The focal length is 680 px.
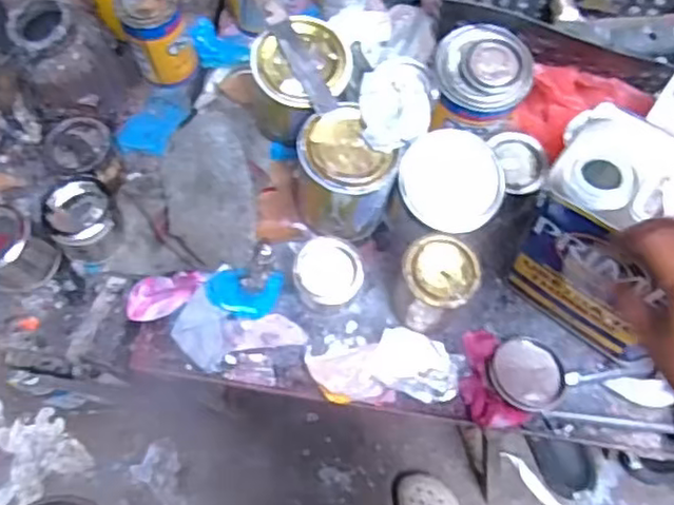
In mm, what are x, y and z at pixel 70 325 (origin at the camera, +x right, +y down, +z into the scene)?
(-283, 75, 720)

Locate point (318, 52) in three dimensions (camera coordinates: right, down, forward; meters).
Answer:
(-0.021, -0.212, 0.702)

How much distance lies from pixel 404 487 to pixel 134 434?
0.532m

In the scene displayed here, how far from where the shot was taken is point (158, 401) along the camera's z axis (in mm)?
1370

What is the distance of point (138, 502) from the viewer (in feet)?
4.340

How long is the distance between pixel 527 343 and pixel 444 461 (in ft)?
2.236

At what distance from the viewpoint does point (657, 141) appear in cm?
57.3

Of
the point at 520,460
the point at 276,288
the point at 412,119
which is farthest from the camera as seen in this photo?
the point at 520,460

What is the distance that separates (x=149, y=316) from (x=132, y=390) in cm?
69.8

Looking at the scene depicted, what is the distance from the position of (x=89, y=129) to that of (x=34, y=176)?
0.350ft

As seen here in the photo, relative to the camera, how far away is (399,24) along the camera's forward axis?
0.765 m

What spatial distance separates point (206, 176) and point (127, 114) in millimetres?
129

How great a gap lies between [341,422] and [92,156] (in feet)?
2.731

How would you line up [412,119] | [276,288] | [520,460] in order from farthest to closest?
[520,460]
[276,288]
[412,119]

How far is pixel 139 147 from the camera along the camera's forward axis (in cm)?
77.1

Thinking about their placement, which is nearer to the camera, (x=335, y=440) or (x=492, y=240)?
(x=492, y=240)

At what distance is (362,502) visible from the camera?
131.4 centimetres

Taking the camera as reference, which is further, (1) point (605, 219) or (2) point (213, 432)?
(2) point (213, 432)

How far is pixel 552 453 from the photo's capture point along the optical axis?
132.5 centimetres

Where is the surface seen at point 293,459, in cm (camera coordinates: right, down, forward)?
(-8.6, 39.3, 135.3)

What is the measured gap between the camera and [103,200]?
2.253ft

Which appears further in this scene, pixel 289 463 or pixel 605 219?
pixel 289 463

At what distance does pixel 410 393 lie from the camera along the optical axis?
0.730 meters
